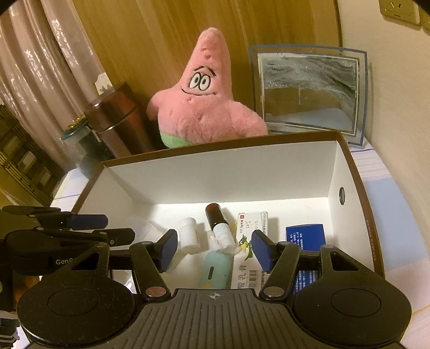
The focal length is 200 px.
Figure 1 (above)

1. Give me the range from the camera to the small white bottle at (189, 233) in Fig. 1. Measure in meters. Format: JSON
{"estimate_m": 0.280}
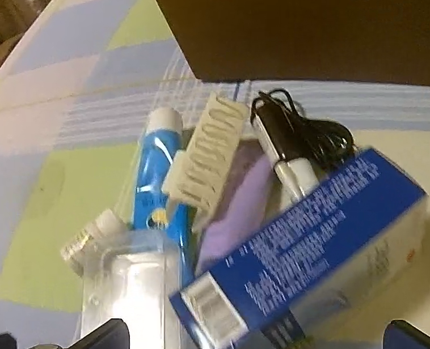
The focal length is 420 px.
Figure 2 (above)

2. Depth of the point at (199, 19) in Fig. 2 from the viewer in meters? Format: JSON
{"estimate_m": 0.308}
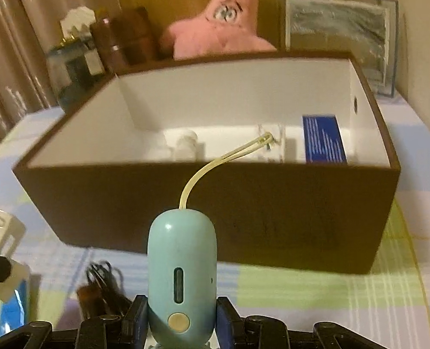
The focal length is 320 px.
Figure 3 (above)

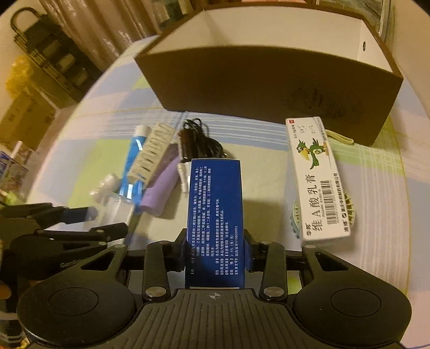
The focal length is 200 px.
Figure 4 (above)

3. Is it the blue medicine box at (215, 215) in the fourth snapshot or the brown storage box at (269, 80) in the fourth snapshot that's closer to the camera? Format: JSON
{"estimate": "blue medicine box"}
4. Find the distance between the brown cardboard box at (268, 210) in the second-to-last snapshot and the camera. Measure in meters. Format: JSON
{"estimate_m": 0.236}
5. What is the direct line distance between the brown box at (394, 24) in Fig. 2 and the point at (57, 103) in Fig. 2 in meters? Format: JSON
{"estimate_m": 0.345}
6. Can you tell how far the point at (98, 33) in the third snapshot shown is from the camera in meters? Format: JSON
{"estimate_m": 0.516}
